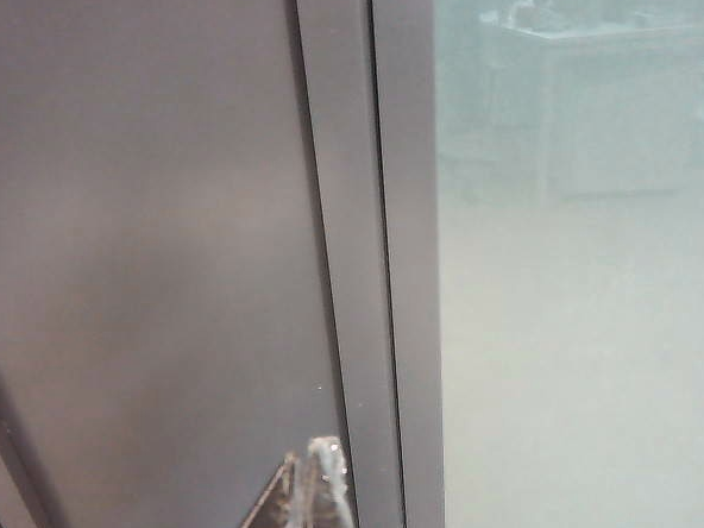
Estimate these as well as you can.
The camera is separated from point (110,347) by 30.0 centimeters.
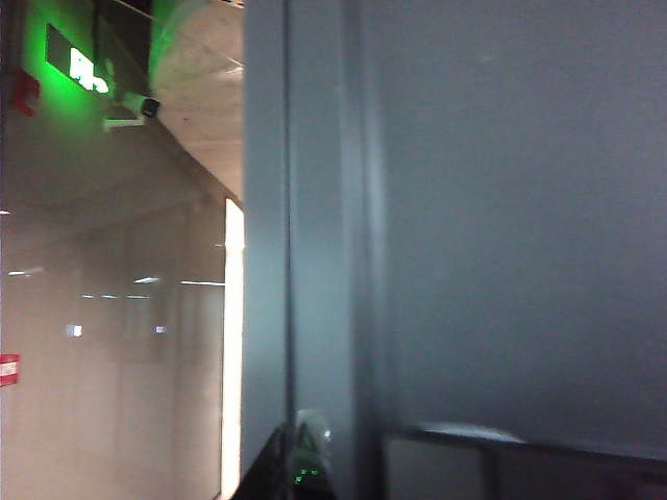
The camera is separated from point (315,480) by 7.9 centimeters.
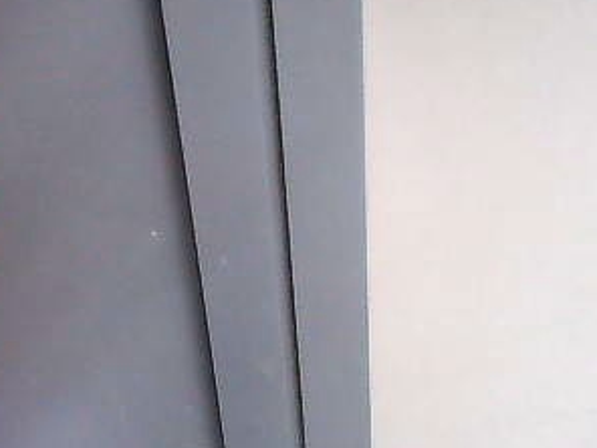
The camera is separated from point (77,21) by 25.6 centimeters.
